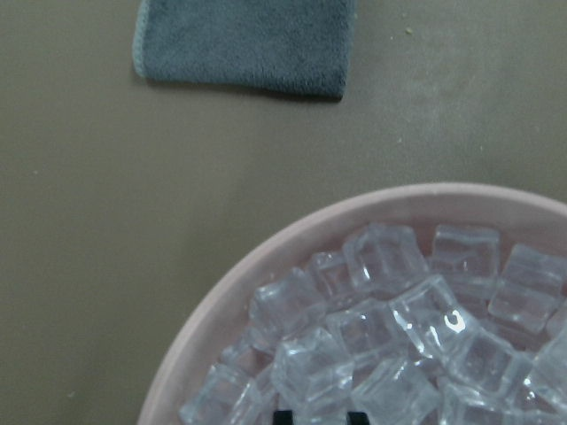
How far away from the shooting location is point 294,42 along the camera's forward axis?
236 mm

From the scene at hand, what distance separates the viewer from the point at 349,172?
234 mm

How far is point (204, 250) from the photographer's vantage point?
229 mm

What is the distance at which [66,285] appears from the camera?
22.8 centimetres

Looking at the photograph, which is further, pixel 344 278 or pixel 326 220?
pixel 344 278

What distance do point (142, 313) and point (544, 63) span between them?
0.274 m

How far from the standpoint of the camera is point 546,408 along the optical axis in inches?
6.05

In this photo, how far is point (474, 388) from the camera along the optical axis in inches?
6.24

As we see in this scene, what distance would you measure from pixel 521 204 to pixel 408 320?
0.062 metres

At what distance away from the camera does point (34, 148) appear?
23.9cm

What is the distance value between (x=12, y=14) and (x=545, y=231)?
309 millimetres

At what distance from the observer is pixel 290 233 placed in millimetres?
137

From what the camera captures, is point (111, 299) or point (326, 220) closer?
point (326, 220)

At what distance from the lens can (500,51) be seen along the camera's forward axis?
9.60 inches

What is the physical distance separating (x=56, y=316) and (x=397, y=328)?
182 mm

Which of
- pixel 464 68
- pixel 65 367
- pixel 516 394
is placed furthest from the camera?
pixel 464 68

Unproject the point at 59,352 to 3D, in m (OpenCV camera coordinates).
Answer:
(-0.122, 0.077, 0.222)

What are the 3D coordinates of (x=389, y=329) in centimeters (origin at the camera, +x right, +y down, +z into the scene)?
(4.2, 4.8, 16.5)

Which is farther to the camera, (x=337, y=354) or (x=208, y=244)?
(x=208, y=244)

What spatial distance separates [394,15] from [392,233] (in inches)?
6.12

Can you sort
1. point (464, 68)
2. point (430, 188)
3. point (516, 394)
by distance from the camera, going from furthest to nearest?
point (464, 68) > point (516, 394) > point (430, 188)

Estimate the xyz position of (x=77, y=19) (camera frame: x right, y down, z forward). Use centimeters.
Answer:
(-12.7, -11.7, 25.0)

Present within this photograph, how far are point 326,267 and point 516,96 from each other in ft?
0.544
